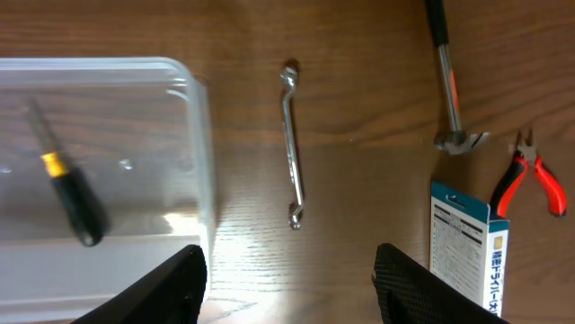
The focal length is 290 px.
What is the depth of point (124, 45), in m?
0.272
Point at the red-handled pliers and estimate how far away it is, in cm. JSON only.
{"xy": [526, 157], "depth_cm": 30.9}
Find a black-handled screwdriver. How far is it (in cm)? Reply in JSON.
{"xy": [81, 203], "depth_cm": 29.0}
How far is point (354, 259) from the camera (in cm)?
33.3
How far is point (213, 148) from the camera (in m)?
0.297
